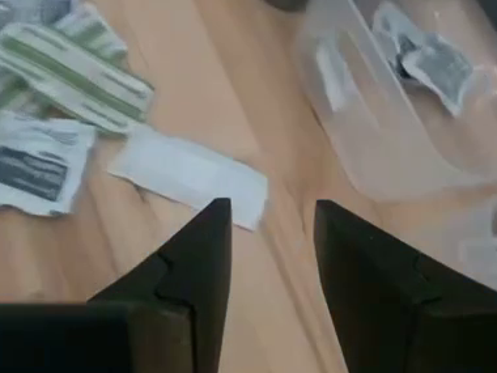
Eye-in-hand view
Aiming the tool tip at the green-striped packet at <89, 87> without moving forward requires 9 cm to the left and 0 cm up.
